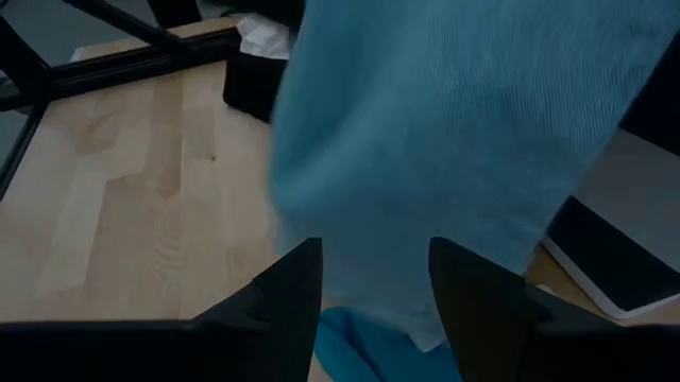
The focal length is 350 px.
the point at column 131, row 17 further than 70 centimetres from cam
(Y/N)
N
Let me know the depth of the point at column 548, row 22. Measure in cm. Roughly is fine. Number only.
11
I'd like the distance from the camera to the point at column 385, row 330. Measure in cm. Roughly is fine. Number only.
25
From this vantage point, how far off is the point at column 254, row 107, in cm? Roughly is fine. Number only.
45
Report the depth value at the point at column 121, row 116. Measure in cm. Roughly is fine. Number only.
49
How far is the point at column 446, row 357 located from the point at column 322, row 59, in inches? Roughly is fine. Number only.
8
